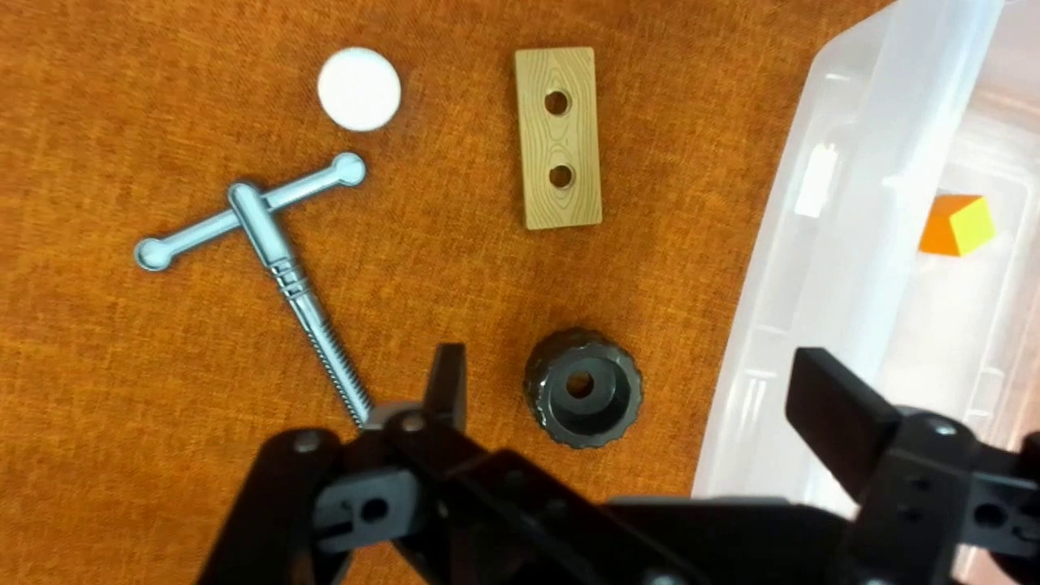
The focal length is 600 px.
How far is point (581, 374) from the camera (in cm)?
32.0
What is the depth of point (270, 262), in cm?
27.2
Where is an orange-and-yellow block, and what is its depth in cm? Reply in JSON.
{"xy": [959, 226], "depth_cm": 31.1}
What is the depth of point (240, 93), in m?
0.27
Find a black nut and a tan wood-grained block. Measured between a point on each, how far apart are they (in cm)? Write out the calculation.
Black nut: pixel (604, 388), depth ≈ 31.4 cm
Tan wood-grained block: pixel (559, 138), depth ≈ 28.8 cm
Difference across the image ≈ 12.8 cm
Depth difference = 31.4 − 28.8 = 2.6 cm
Straight-line distance = √(difference across the image² + depth difference²) = √(12.8² + 2.6²) = 13.1 cm
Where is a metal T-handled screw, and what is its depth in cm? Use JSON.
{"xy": [296, 284], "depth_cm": 27.3}
